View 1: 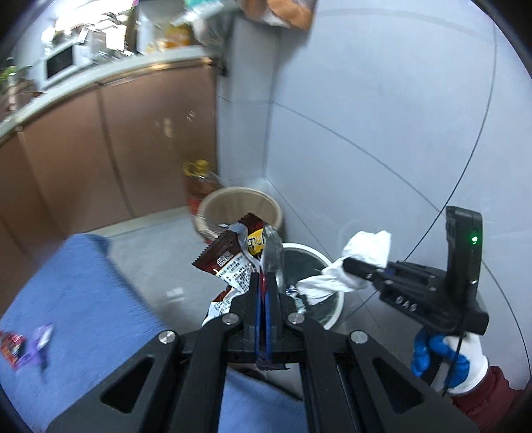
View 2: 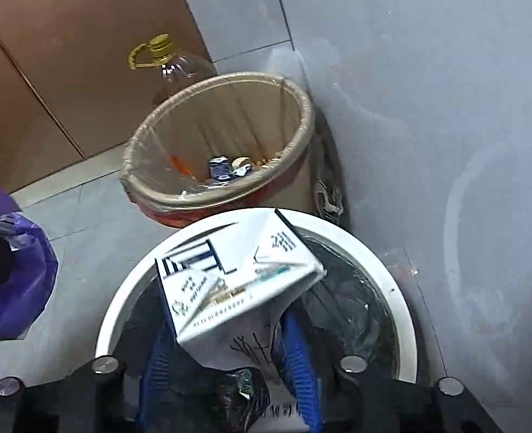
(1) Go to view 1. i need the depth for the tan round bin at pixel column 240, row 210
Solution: 804 mm
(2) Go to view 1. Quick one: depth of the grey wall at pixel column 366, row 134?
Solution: 323 mm
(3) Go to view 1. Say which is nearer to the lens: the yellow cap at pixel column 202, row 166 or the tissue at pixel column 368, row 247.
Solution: the tissue
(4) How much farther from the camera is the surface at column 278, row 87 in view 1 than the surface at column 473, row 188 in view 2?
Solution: 399 mm
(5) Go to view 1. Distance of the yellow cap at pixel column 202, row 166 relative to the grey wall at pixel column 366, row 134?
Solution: 594 mm
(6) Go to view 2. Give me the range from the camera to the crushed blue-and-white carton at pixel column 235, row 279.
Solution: 106 mm
